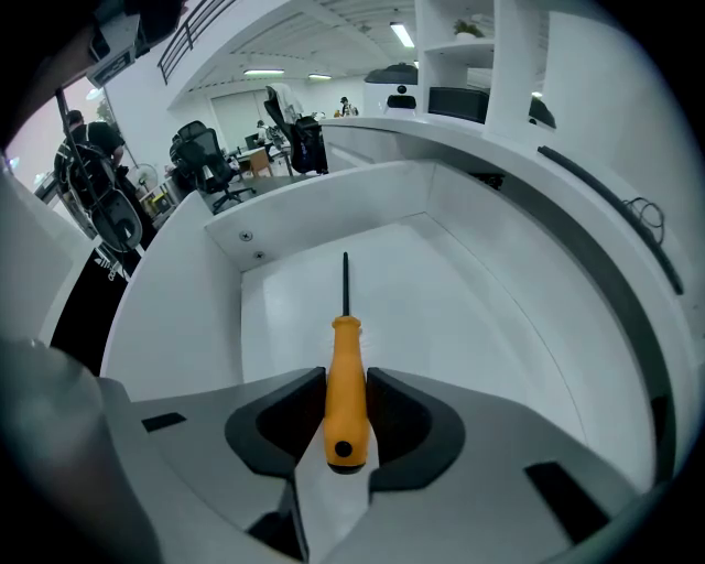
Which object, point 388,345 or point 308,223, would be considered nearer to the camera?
point 388,345

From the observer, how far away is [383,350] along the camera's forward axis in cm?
12.0

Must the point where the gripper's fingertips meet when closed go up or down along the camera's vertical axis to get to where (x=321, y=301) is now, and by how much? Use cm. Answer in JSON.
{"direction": "up", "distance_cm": 4.0}

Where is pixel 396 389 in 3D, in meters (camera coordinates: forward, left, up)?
(0.073, -0.023, -0.051)

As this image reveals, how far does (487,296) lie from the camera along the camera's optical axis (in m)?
0.135

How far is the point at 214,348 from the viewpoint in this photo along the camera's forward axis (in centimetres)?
9.9

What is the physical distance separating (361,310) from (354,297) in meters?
0.014

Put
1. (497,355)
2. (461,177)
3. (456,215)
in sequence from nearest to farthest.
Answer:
(497,355)
(461,177)
(456,215)

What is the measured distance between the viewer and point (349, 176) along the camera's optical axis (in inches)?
6.05

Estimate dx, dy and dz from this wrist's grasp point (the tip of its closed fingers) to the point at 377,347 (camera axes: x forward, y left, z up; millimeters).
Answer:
(15, -28, 6)

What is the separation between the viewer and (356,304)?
0.472 feet

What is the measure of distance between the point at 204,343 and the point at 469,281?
235mm

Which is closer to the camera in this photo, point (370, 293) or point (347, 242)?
point (370, 293)

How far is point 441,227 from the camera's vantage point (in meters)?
0.193

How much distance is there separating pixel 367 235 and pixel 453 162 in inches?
7.08

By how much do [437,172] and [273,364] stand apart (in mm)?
270

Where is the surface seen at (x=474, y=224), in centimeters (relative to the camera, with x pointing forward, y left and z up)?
(14.7, -13.3, 6.7)

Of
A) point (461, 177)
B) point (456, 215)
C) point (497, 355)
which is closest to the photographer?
point (497, 355)

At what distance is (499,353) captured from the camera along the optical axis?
4.16 inches

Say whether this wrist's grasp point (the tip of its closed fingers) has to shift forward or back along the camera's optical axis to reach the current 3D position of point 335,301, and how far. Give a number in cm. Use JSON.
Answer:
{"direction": "forward", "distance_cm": 4.0}

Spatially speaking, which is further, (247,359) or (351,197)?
(351,197)

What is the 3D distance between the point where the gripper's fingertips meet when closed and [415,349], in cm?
5.9

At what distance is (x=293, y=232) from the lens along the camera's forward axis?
171mm

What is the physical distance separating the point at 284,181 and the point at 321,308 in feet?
8.872

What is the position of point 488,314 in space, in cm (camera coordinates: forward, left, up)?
(12.5, -12.7, -2.6)

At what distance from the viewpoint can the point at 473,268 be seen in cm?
15.4

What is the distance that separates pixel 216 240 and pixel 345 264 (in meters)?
0.139
